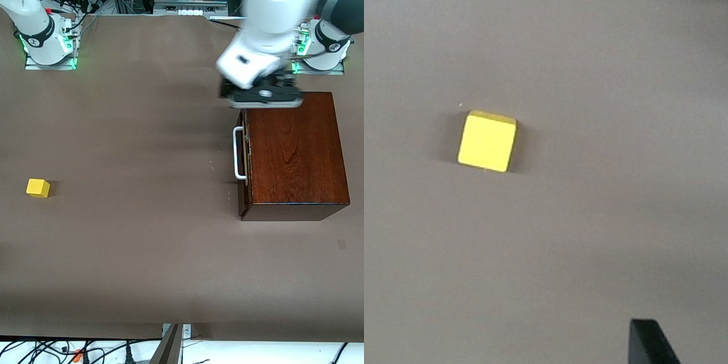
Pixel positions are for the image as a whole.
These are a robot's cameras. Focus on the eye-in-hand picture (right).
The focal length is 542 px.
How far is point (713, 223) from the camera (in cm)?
59.7
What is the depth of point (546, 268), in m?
0.609
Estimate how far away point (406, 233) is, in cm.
60.5
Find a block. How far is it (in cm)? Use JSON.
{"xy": [487, 144], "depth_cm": 53.6}
